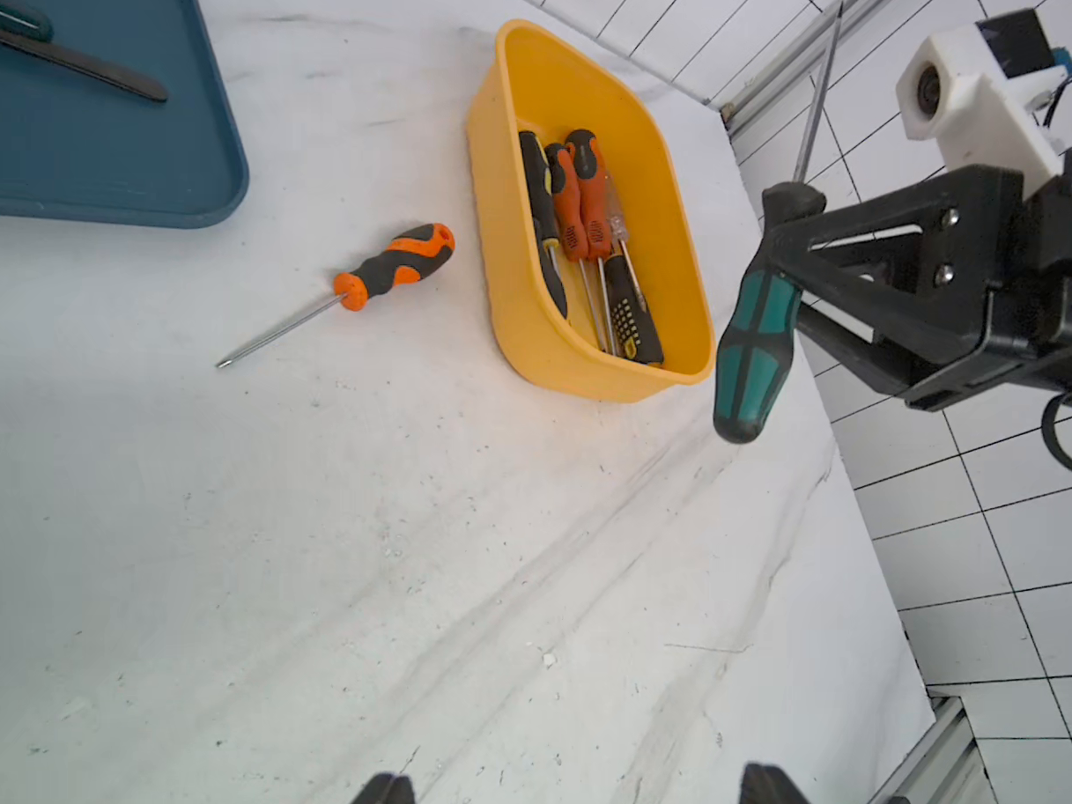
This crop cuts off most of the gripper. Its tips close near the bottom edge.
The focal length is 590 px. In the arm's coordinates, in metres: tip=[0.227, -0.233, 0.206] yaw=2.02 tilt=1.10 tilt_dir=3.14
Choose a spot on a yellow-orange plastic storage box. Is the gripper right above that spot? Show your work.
Yellow-orange plastic storage box: pixel (538, 337)
Where the gripper would land: (238, 782)
Gap right in the image ≈ 0.099 m
Gap up in the image ≈ 0.211 m
Image right, in the arm's axes = (cos(yaw), sin(yaw)) = (cos(2.02), sin(2.02)) = (-0.434, 0.901)
Image up, in the arm's axes = (-sin(yaw), cos(yaw)) = (-0.901, -0.434)
Move = gap right × image right + gap up × image up = 0.099 × (-0.434, 0.901) + 0.211 × (-0.901, -0.434) = (-0.233, -0.002) m
New position = tip + move = (0.227, -0.233) + (-0.233, -0.002) = (-0.006, -0.235) m
Length of the move = √((-0.233)² + (-0.002)²) = 0.233 m
Lined up (within 0.02 m)? 0.233 ≥ 0.02, so no
